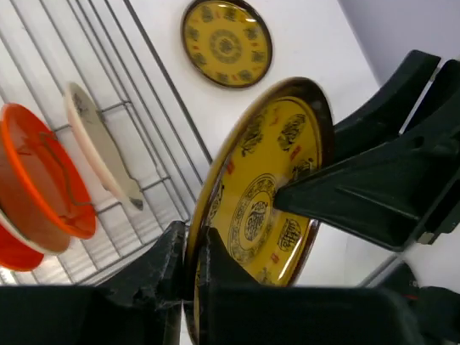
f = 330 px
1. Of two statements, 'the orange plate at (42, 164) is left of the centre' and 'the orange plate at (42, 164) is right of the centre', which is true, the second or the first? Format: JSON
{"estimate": "the first"}
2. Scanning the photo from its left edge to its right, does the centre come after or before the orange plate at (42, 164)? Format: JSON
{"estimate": "after"}
